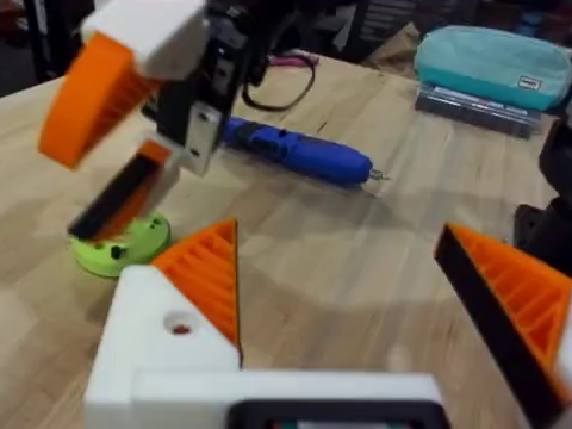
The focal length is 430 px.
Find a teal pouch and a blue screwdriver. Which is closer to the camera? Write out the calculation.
Teal pouch: pixel (507, 67), depth ≈ 70.6 cm
Blue screwdriver: pixel (314, 156), depth ≈ 52.2 cm
Compare the depths: 52.2 < 70.6
Closer to the camera: blue screwdriver
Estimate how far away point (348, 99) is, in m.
0.765
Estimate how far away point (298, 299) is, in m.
0.383
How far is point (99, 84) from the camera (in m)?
0.218
